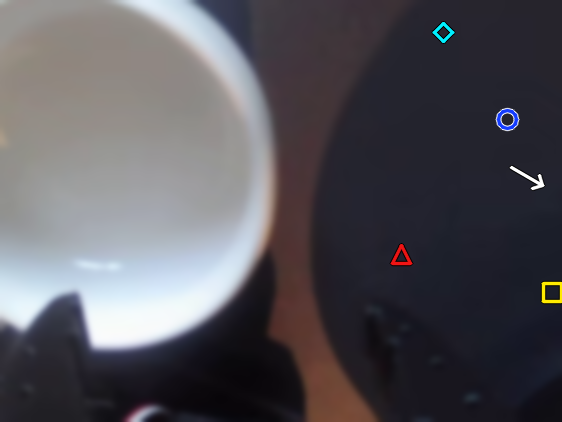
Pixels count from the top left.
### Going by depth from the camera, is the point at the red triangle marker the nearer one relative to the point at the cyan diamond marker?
nope

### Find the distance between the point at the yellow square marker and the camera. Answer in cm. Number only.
18.1

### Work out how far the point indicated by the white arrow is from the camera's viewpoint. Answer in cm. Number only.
16.0

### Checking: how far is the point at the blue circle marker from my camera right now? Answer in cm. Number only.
14.9

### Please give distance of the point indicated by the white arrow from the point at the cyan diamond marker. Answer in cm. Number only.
7.3

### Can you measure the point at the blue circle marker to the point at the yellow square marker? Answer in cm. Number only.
8.7

